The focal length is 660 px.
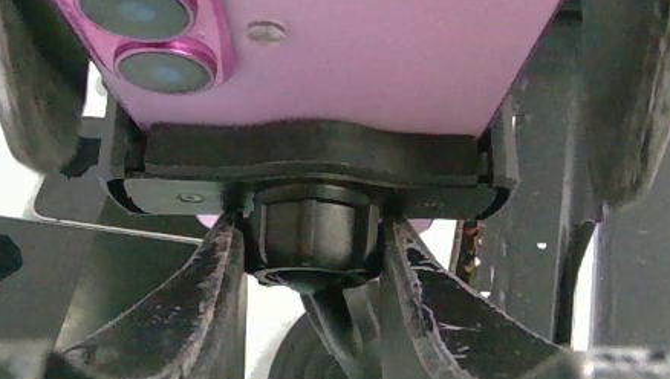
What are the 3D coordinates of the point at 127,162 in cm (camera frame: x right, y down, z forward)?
(-3.8, -0.5, 11.9)

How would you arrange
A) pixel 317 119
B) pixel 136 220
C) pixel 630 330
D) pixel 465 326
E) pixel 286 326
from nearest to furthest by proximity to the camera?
pixel 465 326 < pixel 317 119 < pixel 630 330 < pixel 286 326 < pixel 136 220

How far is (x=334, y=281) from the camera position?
131 millimetres

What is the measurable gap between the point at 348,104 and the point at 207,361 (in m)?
0.052

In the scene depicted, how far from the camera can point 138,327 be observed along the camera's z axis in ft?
0.280

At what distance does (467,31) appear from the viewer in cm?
9.0

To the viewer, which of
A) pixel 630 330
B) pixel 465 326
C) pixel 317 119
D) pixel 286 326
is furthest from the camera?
pixel 286 326

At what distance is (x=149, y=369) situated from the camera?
0.069m

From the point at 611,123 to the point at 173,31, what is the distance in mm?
67

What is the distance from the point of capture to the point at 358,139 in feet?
0.381

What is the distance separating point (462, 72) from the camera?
10.0 cm

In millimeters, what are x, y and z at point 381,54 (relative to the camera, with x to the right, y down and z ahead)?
(7, -20, 95)

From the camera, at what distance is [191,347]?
78mm

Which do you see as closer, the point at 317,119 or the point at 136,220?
the point at 317,119

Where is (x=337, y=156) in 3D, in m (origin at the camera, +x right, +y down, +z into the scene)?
(0.000, -0.006, 0.114)

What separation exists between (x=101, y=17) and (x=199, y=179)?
0.040 metres

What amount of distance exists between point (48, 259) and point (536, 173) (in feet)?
0.889

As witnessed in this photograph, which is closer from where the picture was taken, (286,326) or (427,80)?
(427,80)

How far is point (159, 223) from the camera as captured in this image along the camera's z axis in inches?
14.36

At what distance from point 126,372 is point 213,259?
0.048 m

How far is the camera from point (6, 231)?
1.240ft

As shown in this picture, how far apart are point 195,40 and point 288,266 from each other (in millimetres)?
48

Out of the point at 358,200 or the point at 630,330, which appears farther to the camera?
the point at 630,330
